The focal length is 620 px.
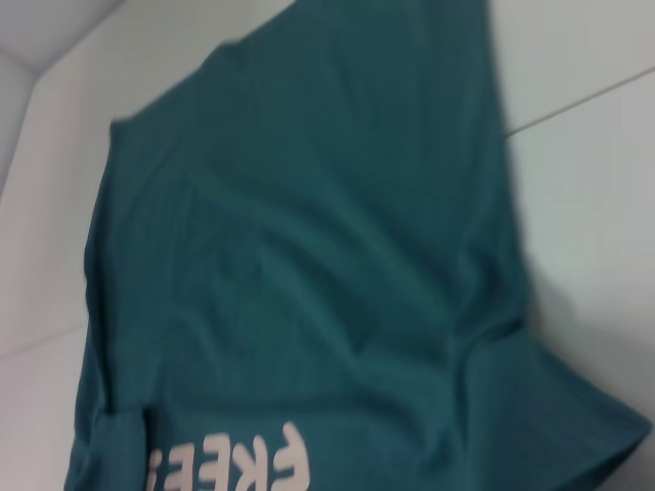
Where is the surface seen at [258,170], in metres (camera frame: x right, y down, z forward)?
(-0.070, -0.073, 0.583)

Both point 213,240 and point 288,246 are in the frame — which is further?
point 213,240

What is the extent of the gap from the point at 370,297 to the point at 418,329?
49 millimetres

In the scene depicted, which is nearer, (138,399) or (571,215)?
(571,215)

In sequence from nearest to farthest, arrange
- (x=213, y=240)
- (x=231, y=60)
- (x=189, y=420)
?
(x=189, y=420), (x=213, y=240), (x=231, y=60)

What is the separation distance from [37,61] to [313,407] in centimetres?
98.5

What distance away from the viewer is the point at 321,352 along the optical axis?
0.44 m

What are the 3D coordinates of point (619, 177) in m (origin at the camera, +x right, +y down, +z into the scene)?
(0.161, -0.040, 0.352)

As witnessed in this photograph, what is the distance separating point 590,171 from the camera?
36.5 cm

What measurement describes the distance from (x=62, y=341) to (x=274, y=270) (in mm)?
333

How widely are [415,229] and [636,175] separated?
14.1 centimetres

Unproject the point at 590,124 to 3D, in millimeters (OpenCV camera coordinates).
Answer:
(155, -75, 377)

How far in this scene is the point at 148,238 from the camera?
666 mm

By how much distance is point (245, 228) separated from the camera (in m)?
0.56

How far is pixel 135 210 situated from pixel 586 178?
509mm

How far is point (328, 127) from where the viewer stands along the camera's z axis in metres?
0.54

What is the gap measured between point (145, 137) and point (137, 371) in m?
0.32

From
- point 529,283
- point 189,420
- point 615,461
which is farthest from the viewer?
point 189,420

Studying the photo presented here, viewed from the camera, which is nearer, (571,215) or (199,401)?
(571,215)

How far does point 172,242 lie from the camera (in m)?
0.63

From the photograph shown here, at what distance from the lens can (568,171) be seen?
1.227 feet

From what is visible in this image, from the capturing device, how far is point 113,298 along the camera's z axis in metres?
0.67

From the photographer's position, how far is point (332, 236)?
48.1 cm
